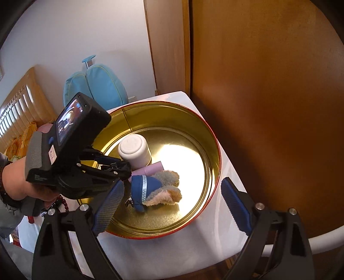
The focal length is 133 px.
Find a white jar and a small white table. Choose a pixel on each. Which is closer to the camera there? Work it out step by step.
White jar: pixel (134, 149), depth: about 23.2 cm
Small white table: pixel (232, 168), depth: about 26.3 cm
Comparison: 23.2 < 26.3
Closer to the camera: white jar
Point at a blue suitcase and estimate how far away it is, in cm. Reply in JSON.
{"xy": [96, 86], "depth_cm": 65.8}
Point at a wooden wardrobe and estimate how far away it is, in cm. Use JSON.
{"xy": [269, 107], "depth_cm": 16.9}
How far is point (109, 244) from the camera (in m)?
0.18
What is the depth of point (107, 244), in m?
0.18
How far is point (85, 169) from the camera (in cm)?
14.2
